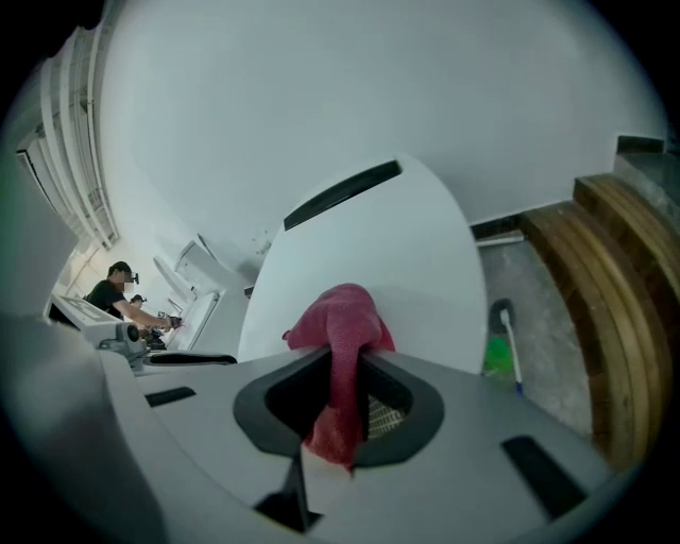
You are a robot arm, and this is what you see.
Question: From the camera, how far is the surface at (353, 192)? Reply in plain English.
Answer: Looks like 0.291 metres.

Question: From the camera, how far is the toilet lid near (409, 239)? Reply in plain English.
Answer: Looks like 0.181 metres.

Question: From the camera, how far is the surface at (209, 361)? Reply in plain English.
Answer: Looks like 0.125 metres.

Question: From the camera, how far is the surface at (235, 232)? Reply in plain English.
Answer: Looks like 0.891 metres.

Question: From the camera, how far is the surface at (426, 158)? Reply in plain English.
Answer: Looks like 0.438 metres.

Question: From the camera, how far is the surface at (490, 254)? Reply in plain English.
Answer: Looks like 0.518 metres.

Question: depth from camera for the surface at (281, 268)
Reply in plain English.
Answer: Maybe 0.303 metres.

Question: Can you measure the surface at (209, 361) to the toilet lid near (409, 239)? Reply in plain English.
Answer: Somewhere around 0.261 metres.

